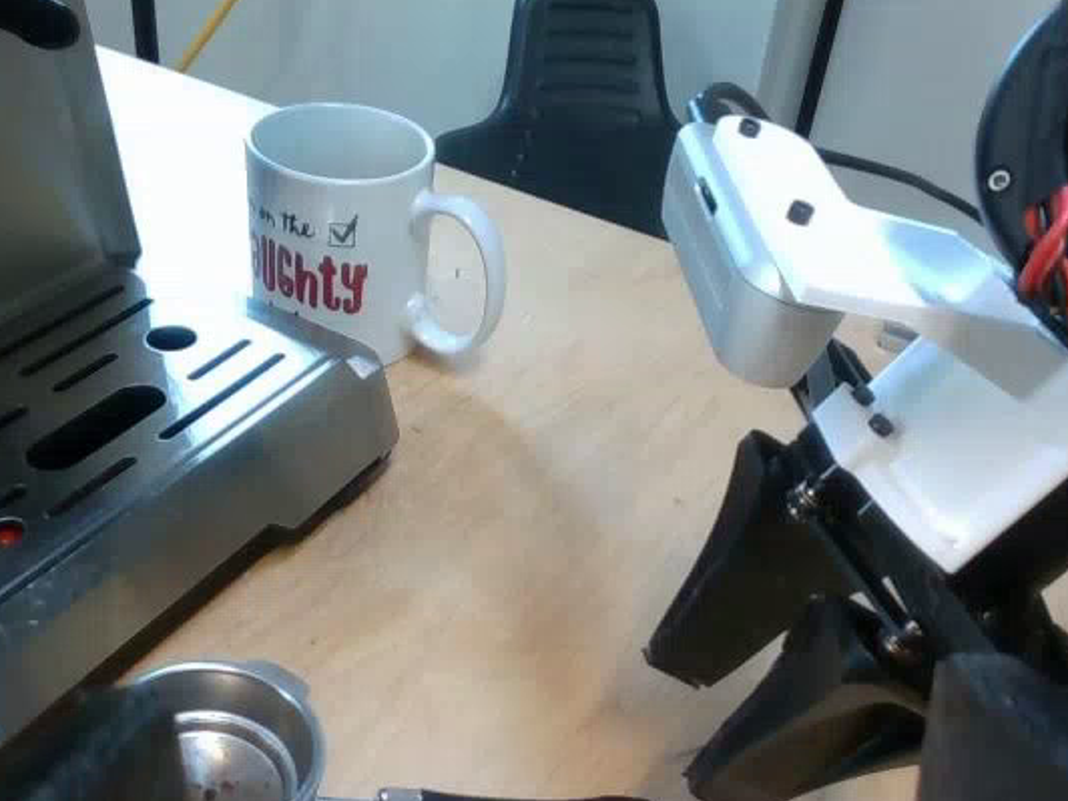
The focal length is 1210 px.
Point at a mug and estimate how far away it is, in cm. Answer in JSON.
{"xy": [346, 221], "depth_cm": 50.6}
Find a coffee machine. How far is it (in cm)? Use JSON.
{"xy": [43, 438], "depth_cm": 40.7}
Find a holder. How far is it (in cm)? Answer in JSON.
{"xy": [243, 771], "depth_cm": 32.6}
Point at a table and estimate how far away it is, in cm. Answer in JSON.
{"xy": [547, 500], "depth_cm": 49.9}
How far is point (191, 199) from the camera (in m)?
0.67
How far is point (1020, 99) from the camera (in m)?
0.22
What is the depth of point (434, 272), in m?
0.64
